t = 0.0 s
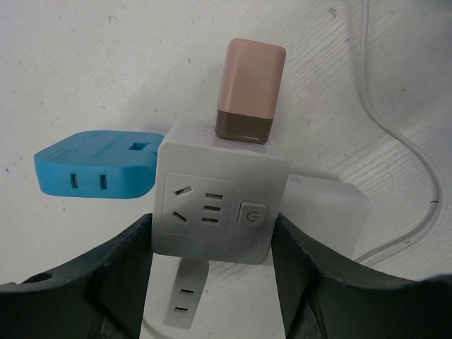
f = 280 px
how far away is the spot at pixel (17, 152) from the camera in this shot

roughly 23.5 cm

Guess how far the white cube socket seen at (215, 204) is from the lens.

roughly 12.6 cm

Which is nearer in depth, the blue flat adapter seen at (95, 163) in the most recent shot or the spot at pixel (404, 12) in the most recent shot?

the blue flat adapter seen at (95, 163) in the most recent shot

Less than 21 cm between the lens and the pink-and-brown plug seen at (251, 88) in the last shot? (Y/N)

Y

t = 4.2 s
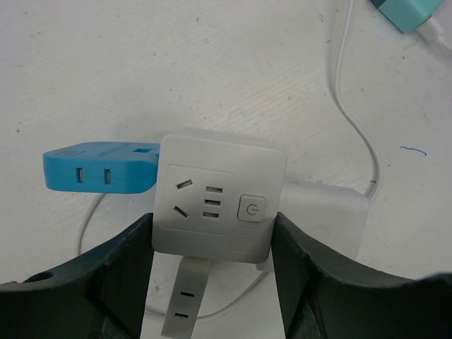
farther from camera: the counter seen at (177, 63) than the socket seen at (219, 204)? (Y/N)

Y

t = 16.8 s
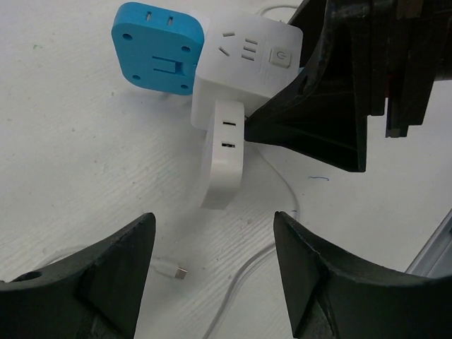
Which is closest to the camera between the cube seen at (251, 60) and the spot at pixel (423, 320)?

the spot at pixel (423, 320)

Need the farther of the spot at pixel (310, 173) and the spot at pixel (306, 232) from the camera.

the spot at pixel (310, 173)

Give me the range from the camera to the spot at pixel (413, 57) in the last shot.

roughly 9.9 cm

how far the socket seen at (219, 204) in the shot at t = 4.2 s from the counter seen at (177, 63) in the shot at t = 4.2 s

roughly 13.8 cm

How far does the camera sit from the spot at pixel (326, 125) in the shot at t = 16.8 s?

roughly 14.6 cm

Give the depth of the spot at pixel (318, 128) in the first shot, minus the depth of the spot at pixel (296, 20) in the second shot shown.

-3.5 cm

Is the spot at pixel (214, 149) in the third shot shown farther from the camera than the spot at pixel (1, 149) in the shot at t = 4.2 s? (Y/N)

N

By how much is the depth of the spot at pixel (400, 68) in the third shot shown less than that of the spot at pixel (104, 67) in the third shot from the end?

10.3 cm

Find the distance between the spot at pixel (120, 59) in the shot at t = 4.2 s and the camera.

roughly 21.2 cm

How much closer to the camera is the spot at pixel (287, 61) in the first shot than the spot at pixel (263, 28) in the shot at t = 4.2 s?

3.5 cm

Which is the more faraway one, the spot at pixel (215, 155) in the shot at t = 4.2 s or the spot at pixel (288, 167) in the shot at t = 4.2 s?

the spot at pixel (288, 167) in the shot at t = 4.2 s

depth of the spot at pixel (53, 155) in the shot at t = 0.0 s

roughly 12.8 cm

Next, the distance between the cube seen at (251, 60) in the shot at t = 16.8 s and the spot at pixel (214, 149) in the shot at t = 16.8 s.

roughly 6.0 cm

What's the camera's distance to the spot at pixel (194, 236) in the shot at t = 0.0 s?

roughly 13.1 cm

